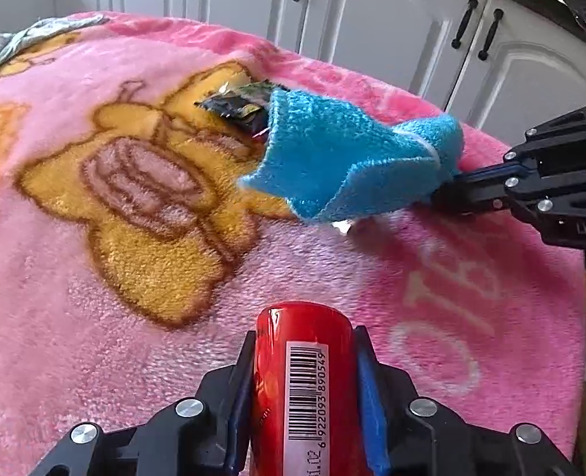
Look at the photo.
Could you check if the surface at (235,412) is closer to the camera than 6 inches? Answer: yes
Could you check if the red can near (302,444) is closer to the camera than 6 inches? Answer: yes
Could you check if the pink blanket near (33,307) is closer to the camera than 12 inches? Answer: yes
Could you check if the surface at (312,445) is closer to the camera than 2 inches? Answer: no
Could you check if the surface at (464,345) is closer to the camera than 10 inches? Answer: yes
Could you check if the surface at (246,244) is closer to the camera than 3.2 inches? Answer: no
